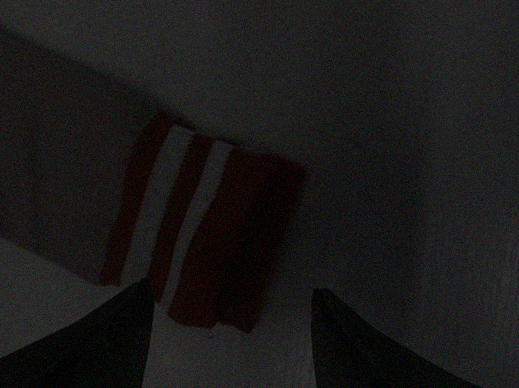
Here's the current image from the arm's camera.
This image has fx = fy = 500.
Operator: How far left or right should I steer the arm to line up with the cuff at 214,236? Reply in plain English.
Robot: Measured sideways from the fingers, the position of the cuff at 214,236 is 8 millimeters to the left.
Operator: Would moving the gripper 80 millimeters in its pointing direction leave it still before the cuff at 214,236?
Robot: No.
